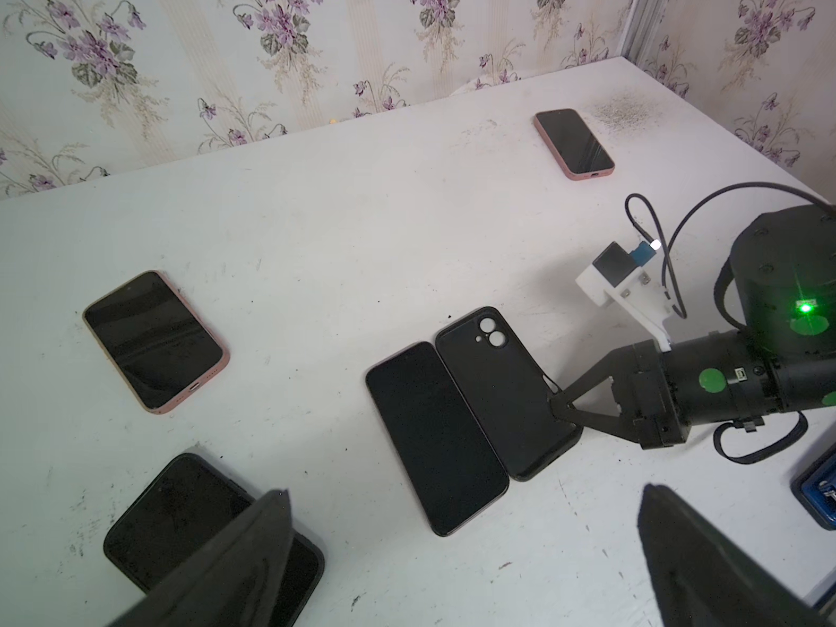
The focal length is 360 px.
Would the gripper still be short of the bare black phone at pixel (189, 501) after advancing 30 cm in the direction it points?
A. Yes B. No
B.
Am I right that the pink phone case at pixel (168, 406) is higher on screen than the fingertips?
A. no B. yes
B.
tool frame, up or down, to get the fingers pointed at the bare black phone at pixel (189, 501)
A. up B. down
B.
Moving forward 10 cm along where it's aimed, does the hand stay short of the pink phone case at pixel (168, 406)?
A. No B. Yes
B.
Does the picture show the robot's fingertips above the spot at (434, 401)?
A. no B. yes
A.
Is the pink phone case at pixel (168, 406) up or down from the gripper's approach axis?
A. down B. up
A.
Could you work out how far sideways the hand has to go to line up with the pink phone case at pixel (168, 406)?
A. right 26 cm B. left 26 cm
B.
